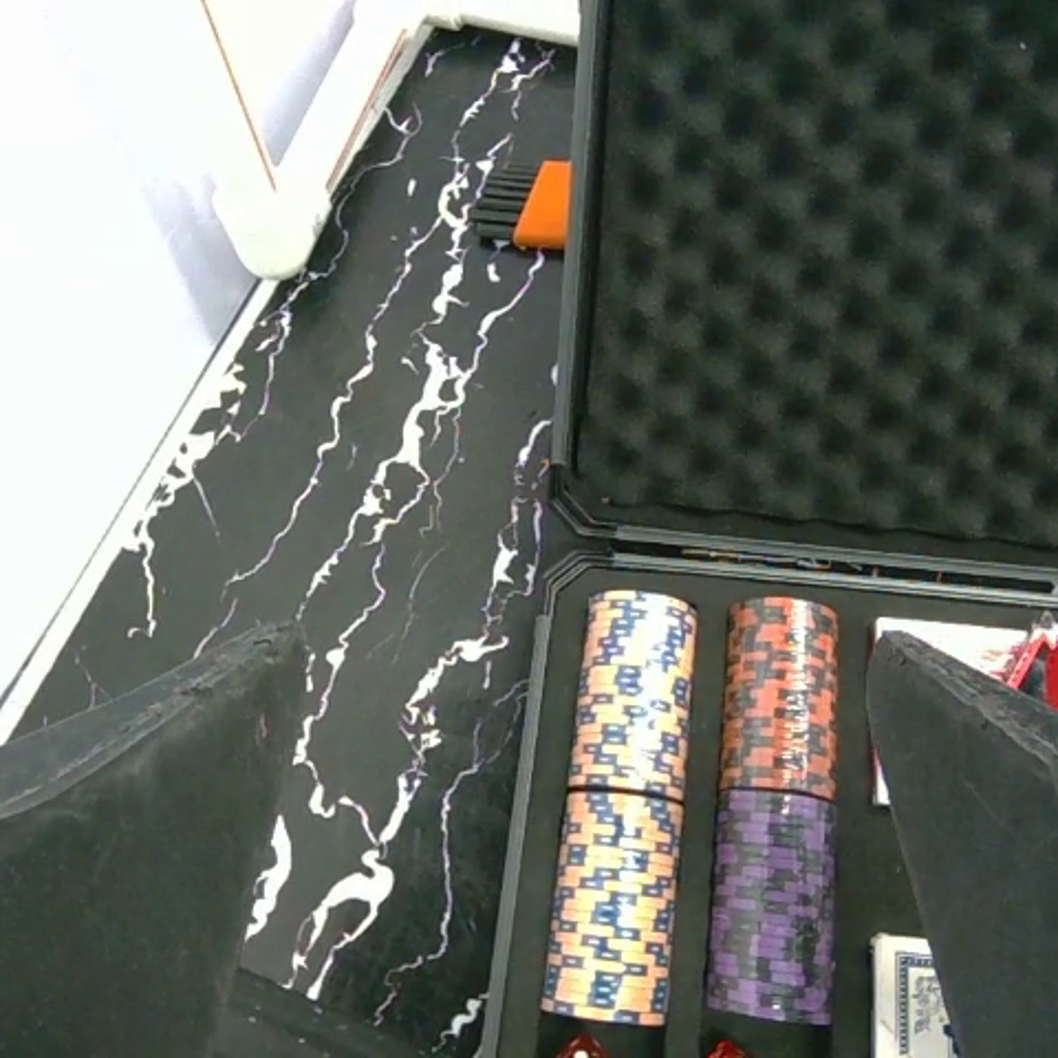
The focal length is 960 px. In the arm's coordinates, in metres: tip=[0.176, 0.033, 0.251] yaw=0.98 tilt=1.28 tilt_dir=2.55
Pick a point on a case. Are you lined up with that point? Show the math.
Case: at (1026, 263)
Going straight down, the gripper lands at: (584, 802)
Offset right in the picture ≈ 0.151 m
Offset up in the picture ≈ 0.173 m
Picture right, in the arm's axes = (cos(yaw), sin(yaw)) = (cos(0.98), sin(0.98)) = (0.557, 0.830)
Picture up, in the arm's axes = (-sin(yaw), cos(yaw)) = (-0.830, 0.557)
Move = offset right × picture right + offset up × picture up = 0.151 × (0.557, 0.830) + 0.173 × (-0.830, 0.557) = (-0.059, 0.222) m
Goal = tip + move = (0.176, 0.033) + (-0.059, 0.222) = (0.117, 0.255) m
Distance to move = √((-0.059)² + 0.222²) = 0.230 m
Lined up (within 0.02 m)? 0.230 ≥ 0.02, so no
